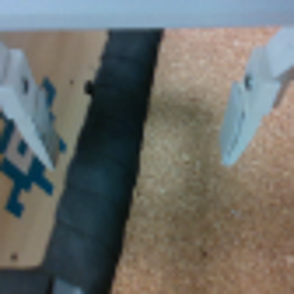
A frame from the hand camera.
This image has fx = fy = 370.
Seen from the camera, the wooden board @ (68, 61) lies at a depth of 10.4 inches.
